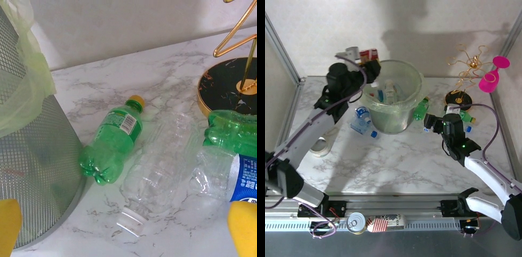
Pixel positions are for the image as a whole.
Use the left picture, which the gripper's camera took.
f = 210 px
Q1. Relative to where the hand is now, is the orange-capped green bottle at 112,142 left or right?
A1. left

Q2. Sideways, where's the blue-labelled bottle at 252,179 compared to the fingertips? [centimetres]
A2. right 13.1 cm

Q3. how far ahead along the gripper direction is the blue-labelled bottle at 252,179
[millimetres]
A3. approximately 106 mm

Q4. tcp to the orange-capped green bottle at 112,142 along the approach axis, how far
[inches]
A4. approximately 7.4 in

